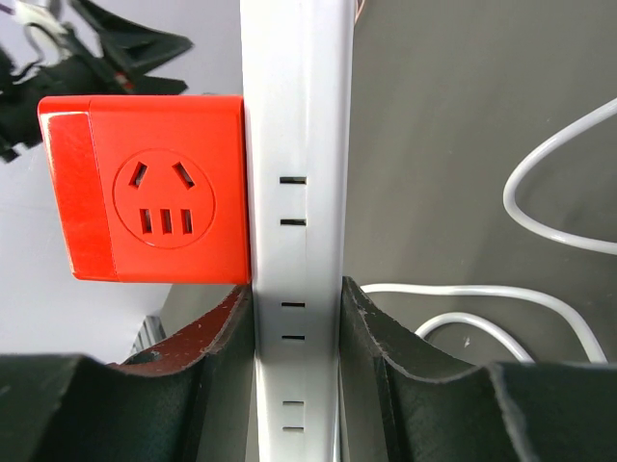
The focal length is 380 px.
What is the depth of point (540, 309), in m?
0.233
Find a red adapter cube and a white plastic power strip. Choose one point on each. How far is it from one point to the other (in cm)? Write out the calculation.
Red adapter cube: pixel (148, 175), depth: about 11.3 cm
White plastic power strip: pixel (296, 40), depth: about 9.8 cm
Difference in the image plane: about 5.5 cm
Depth difference = 11.3 - 9.8 = 1.5 cm
Straight-line distance = sqrt(difference in the image plane^2 + depth difference^2) = sqrt(5.5^2 + 1.5^2) = 5.7 cm
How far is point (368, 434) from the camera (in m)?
0.080
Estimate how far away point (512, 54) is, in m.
0.299
